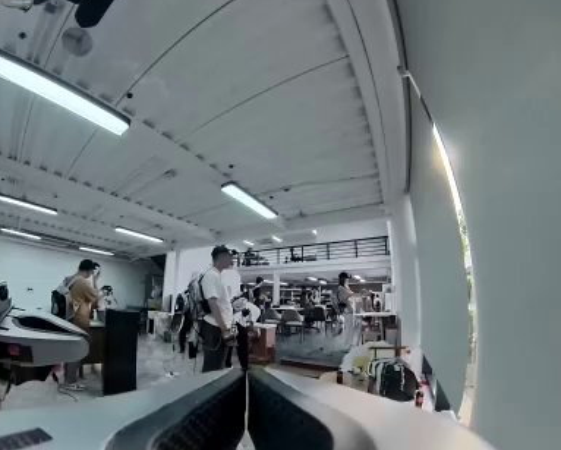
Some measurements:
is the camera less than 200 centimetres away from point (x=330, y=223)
no
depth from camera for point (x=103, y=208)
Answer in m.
3.480 metres
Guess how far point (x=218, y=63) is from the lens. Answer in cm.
142.7 centimetres
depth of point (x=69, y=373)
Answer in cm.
155.6 centimetres
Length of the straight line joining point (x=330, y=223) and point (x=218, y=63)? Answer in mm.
3161 millimetres
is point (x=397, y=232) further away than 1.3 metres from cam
yes
